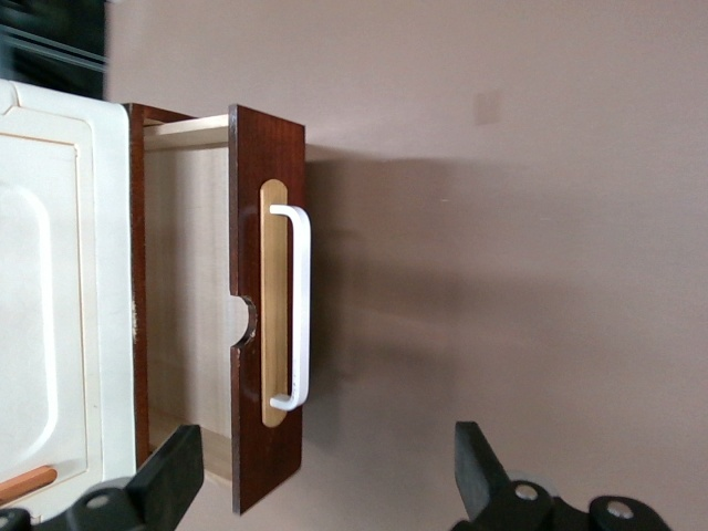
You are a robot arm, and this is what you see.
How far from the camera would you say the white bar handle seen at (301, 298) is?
Roughly 34.6 centimeters.
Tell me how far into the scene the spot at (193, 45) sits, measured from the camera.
Roughly 59.4 centimeters.
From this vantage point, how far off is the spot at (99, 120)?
Roughly 33.3 centimeters.
